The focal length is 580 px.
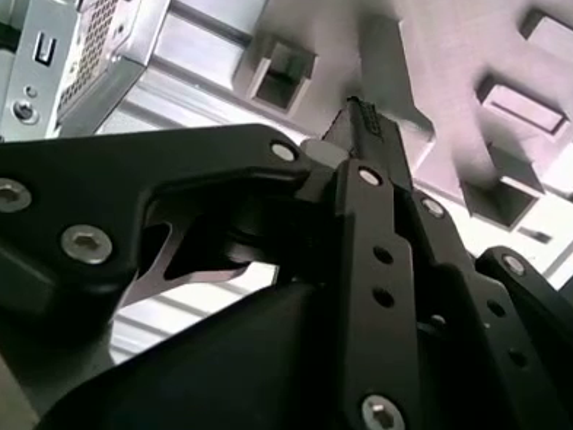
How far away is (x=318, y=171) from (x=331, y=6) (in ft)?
0.775

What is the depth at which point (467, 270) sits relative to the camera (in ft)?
0.334

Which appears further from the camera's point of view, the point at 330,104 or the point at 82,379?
the point at 330,104

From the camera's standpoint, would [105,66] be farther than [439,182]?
No

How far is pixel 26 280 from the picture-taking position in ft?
0.233

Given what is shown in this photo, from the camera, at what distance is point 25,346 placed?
0.243 feet

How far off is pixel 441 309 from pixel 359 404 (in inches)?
1.56

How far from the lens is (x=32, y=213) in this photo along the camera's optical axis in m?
0.077

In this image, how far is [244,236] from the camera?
11.7 centimetres

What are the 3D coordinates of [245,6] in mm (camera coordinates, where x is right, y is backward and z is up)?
(-25, -345, 127)

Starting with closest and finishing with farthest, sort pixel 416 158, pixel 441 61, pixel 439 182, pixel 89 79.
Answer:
pixel 416 158, pixel 89 79, pixel 441 61, pixel 439 182

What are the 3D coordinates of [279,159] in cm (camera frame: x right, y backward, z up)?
(-0.1, -11.3, 1.1)

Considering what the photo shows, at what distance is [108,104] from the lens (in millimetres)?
318

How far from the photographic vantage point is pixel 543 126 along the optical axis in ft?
1.167

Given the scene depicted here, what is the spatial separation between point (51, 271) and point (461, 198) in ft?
1.217

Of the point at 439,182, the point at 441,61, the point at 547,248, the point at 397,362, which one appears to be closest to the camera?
the point at 397,362

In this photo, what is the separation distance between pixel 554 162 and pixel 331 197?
32.3 cm

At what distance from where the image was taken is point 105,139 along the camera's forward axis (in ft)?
0.312

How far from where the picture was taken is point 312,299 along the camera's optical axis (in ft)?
0.294

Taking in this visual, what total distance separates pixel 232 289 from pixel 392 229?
384 millimetres

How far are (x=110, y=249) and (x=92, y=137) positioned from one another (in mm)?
26

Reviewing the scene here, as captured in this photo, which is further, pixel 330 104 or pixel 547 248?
pixel 547 248

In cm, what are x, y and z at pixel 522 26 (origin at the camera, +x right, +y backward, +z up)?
(14.1, -32.8, 11.2)
